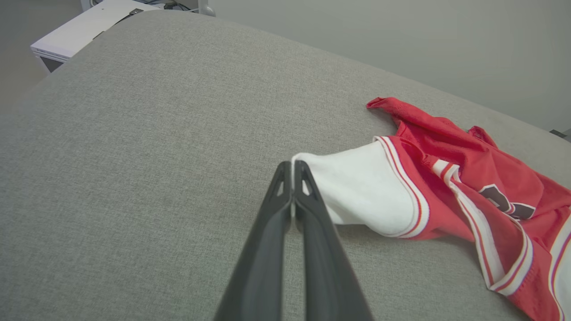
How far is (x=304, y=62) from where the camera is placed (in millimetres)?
350

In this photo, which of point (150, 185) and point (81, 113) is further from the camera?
point (81, 113)

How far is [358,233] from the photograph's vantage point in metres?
0.212

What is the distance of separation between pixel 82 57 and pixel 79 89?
76 mm

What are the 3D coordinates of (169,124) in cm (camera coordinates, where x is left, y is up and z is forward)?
(12.1, 3.1, 23.1)

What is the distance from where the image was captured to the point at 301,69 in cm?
33.5

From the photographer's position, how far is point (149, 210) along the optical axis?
0.184 metres

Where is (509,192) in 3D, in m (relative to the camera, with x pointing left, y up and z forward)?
(-0.290, -0.051, 0.266)

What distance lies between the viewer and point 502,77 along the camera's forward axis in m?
0.559

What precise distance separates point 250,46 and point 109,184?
27.2 cm

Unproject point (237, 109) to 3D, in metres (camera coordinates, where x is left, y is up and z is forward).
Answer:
(0.054, 0.052, 0.260)

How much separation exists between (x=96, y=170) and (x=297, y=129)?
0.204 m

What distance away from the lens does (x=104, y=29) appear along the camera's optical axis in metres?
0.569

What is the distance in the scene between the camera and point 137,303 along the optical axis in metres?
0.154

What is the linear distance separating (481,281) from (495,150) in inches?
6.57

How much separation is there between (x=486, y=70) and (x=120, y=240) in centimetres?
82.9

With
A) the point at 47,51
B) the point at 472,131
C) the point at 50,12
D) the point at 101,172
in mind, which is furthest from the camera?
the point at 50,12

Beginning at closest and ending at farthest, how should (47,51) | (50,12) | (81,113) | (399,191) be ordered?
(399,191) < (81,113) < (47,51) < (50,12)

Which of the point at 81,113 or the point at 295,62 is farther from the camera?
the point at 295,62

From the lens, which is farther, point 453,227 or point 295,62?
point 295,62

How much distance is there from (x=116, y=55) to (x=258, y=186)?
26.3 cm

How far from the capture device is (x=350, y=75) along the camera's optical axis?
360 millimetres

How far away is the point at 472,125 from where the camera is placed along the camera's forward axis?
363mm
